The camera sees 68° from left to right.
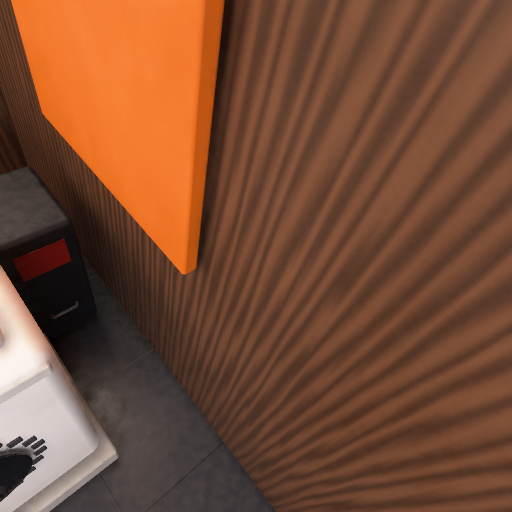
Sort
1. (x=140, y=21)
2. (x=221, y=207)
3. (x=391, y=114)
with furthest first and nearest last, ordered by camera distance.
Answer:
(x=221, y=207) > (x=140, y=21) > (x=391, y=114)

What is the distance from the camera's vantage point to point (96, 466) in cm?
159.0

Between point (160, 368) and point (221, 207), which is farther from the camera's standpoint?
point (160, 368)

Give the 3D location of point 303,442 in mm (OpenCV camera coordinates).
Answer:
(142, 558, 1142)

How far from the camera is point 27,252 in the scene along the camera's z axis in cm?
148.4

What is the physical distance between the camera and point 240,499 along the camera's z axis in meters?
1.712

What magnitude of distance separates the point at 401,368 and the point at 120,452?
5.057 ft

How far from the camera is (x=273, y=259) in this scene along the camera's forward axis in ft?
2.704

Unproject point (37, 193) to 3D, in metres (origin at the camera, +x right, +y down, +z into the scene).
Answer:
(-0.902, -0.258, 1.574)

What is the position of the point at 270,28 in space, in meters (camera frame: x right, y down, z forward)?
(0.021, -0.334, 0.560)

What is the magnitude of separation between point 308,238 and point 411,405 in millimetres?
361

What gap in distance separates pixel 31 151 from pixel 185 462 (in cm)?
183.4

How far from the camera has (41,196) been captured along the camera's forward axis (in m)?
1.568

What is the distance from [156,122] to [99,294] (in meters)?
1.653

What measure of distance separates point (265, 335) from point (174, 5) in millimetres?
748

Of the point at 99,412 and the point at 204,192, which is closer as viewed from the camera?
the point at 204,192

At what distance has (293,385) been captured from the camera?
1.022 m

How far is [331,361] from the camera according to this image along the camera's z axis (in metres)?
0.834

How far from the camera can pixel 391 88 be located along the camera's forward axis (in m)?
0.467

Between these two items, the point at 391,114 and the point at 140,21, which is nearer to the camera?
the point at 391,114

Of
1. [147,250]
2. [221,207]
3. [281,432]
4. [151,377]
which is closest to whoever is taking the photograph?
[221,207]

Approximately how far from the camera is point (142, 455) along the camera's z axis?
5.731 feet

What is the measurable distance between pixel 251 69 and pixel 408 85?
276 mm
